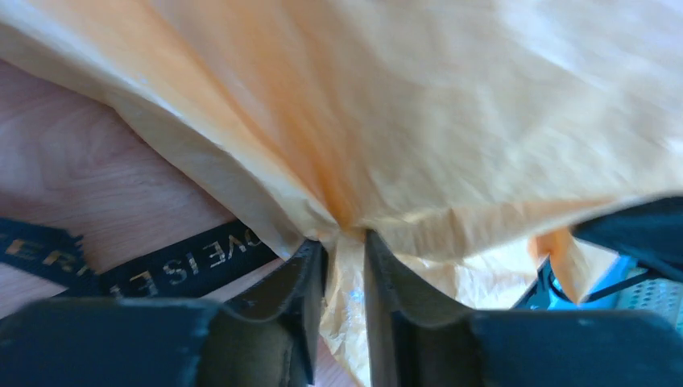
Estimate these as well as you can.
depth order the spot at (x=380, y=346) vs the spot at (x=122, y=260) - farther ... The spot at (x=122, y=260).
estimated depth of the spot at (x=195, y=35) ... 11.0 cm.
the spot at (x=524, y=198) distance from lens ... 10.7 cm.
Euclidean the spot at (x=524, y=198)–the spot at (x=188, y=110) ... 10.7 cm.
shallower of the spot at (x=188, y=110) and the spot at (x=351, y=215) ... The spot at (x=188, y=110).
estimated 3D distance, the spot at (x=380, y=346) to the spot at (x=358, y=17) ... 8.5 cm.
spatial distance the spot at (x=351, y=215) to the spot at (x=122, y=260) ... 8.2 cm.
